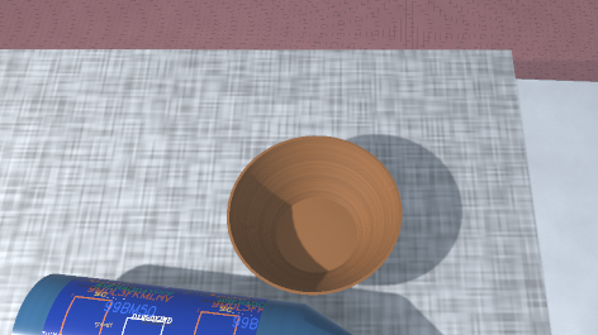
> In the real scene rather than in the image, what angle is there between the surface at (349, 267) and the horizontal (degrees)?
53
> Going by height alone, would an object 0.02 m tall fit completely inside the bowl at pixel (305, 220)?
Yes
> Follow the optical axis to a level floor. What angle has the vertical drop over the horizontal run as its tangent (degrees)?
61
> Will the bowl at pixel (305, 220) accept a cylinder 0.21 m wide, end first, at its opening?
No
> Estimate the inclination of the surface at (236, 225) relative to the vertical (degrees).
29
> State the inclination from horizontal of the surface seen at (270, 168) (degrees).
58
